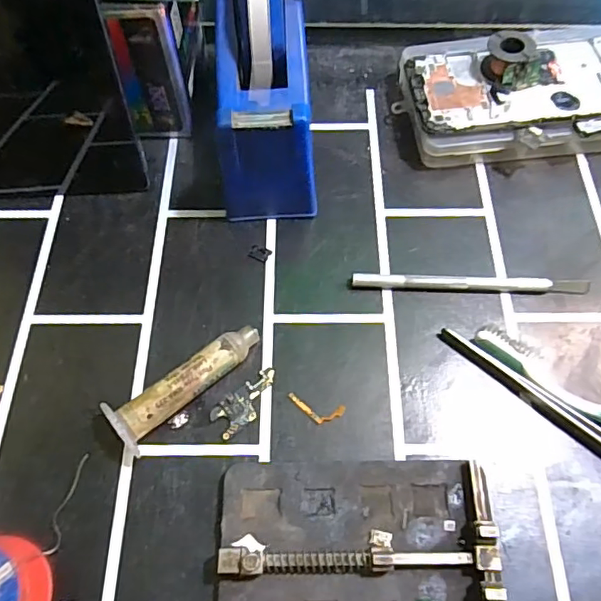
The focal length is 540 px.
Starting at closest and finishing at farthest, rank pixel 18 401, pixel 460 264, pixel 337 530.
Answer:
pixel 337 530
pixel 18 401
pixel 460 264

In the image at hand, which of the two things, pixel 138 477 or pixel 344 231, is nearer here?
pixel 138 477

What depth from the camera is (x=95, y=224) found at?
34.5cm

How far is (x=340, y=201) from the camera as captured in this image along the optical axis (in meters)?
0.351

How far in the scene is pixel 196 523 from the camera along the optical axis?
0.263m

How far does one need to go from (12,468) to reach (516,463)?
26.0 cm

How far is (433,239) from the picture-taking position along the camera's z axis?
34.0 centimetres

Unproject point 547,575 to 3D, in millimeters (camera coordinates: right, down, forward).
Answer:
(117, 131, 254)

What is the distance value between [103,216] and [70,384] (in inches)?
4.50

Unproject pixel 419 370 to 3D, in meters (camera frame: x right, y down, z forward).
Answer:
(0.067, 0.039, 0.299)

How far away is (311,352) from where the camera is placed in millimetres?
305

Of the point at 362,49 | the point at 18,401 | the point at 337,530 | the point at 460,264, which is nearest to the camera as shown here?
the point at 337,530

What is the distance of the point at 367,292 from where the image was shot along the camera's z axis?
0.323 m

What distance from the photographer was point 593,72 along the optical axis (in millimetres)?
362

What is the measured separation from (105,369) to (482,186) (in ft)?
0.863

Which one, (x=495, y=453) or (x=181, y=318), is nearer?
(x=495, y=453)

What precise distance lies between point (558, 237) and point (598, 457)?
136mm

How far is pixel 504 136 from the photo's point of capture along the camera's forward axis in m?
0.347

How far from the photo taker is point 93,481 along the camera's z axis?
271mm

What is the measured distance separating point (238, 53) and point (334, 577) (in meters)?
0.298

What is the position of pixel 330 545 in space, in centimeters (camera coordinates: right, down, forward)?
(1.4, 11.5, 25.2)

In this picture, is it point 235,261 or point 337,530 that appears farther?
point 235,261

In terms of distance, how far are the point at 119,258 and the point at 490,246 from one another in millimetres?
232
